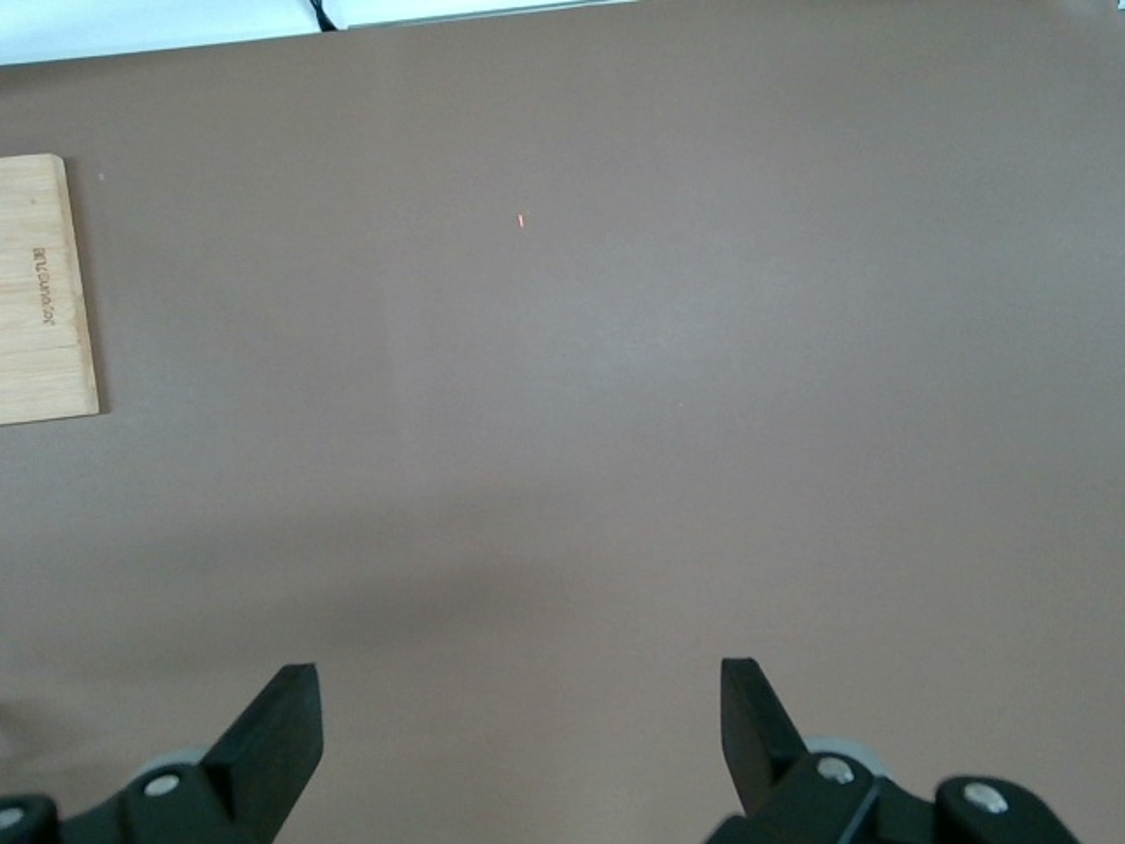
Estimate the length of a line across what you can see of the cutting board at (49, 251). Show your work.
Physical span ≈ 24.3 cm
Edge pixels: (49, 155), (49, 419)
Apparent span = 419 - 155 = 264 px
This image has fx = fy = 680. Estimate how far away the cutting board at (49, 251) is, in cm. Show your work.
Depth = focal length × physical span / apparent span = 680 × 24.3 / 264 = 62.6 cm
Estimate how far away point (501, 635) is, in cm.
65.1
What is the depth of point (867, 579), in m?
0.66
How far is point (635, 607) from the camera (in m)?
0.65
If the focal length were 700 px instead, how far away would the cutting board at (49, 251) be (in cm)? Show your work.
Depth = focal length × physical span / apparent span = 700 × 24.3 / 264 = 64.4 cm
